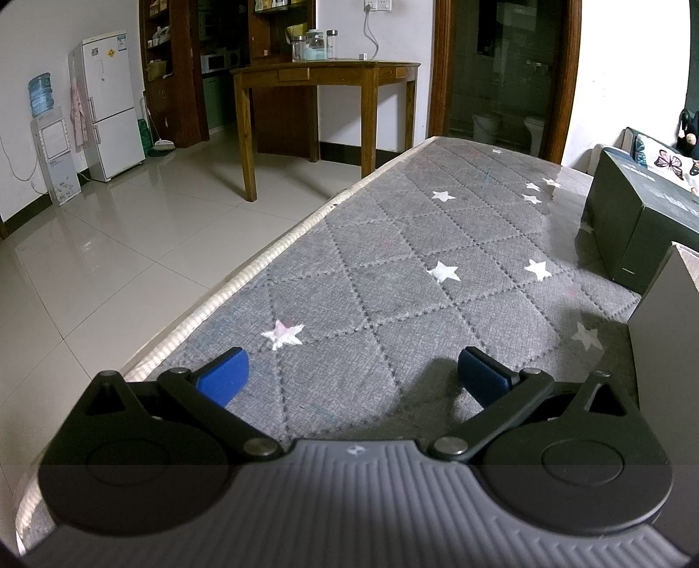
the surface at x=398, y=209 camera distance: 0.28 meters.
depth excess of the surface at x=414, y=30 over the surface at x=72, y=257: 0.22 meters.
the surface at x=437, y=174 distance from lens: 0.35 meters.
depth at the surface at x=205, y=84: 2.90 meters.
